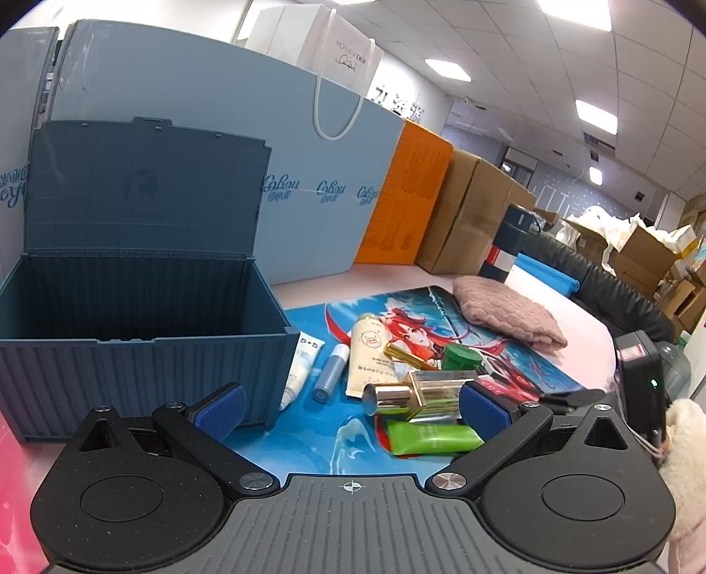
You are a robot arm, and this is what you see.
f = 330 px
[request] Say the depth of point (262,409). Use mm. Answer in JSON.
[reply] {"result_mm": 229}
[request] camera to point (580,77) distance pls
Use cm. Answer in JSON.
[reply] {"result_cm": 214.4}
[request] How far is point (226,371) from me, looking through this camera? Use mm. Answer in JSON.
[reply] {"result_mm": 191}
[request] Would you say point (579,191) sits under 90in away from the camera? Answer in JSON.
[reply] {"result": false}
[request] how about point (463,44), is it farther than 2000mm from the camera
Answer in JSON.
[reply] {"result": true}
